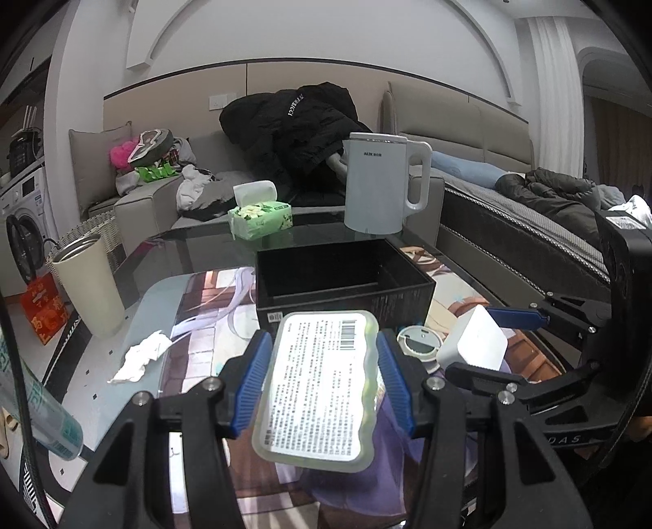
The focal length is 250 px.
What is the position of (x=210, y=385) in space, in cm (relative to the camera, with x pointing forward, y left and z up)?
(7.1, 3.8, -3.9)

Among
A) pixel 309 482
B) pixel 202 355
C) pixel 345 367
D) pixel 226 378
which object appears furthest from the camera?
pixel 202 355

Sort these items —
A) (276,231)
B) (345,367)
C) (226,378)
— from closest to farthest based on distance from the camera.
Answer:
(226,378) → (345,367) → (276,231)

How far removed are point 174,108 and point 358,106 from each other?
119.3 cm

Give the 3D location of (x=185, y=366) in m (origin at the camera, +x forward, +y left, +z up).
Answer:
(0.227, 0.151, -0.104)

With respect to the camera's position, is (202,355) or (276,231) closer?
(202,355)

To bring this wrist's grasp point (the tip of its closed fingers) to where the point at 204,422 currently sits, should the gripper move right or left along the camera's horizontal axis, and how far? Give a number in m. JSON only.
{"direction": "left", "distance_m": 0.034}

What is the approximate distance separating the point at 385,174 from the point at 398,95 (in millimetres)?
1295

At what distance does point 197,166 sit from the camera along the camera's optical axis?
4.036 feet

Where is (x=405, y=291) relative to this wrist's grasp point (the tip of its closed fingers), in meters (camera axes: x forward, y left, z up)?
(0.103, -0.079, 0.014)

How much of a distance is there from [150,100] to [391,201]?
1.635 metres

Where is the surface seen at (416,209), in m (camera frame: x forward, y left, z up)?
(0.544, -0.214, 0.142)

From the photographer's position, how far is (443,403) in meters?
0.063

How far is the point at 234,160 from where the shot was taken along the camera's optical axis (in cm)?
127.2

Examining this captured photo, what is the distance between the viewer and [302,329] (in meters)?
0.127

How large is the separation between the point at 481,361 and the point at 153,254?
2.004ft

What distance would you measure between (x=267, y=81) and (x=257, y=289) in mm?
1545

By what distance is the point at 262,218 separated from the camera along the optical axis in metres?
0.503

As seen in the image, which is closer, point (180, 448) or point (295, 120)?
point (180, 448)

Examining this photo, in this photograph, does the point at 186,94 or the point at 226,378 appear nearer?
the point at 226,378

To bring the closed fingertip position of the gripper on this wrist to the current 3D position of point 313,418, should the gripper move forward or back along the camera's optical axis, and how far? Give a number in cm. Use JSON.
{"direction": "back", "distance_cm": 3.8}

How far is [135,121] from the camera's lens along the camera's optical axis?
1041mm

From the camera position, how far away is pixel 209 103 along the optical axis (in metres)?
1.158

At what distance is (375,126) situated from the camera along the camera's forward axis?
4.834 ft

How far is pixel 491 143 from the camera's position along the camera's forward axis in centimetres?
158.5

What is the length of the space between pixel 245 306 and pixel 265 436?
0.252 metres

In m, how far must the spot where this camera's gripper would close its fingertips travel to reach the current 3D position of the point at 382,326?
0.135
